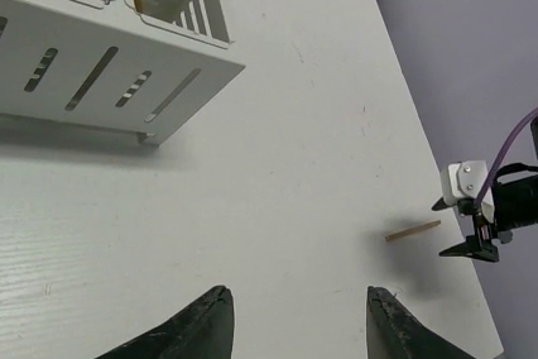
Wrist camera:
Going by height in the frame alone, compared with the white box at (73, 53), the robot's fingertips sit lower.
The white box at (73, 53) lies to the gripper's left.
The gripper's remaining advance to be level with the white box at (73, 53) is 0.200 m.
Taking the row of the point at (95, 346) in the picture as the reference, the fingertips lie above it.
